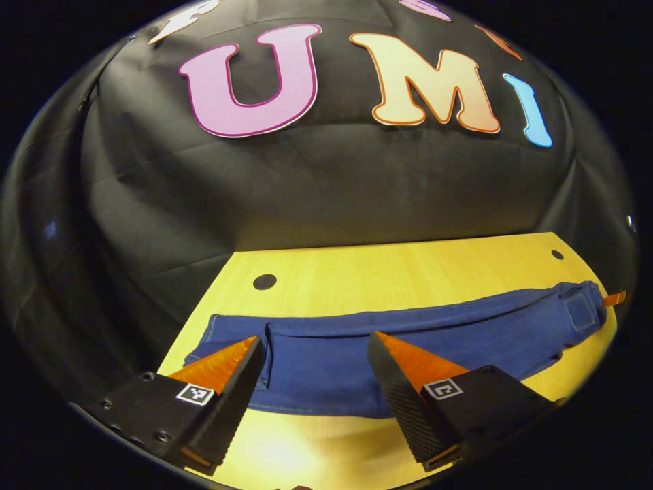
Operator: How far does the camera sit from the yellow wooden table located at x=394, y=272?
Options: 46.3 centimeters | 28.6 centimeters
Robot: 46.3 centimeters
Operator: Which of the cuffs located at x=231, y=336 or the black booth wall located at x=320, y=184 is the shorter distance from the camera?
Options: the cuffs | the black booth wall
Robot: the cuffs
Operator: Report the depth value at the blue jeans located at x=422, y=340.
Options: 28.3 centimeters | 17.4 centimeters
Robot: 28.3 centimeters
